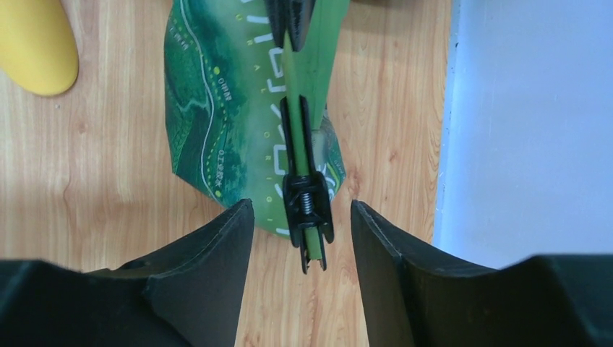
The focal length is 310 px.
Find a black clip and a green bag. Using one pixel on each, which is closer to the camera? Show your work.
Black clip: at (305, 188), depth ≈ 15.1 cm
Green bag: at (222, 53), depth ≈ 19.0 cm
Compare the depths: 15.1 < 19.0
Closer: black clip
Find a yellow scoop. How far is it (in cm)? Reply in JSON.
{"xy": [39, 54], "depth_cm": 24.2}
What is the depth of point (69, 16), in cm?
26.3
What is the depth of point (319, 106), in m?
0.20
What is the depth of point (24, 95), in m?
0.26
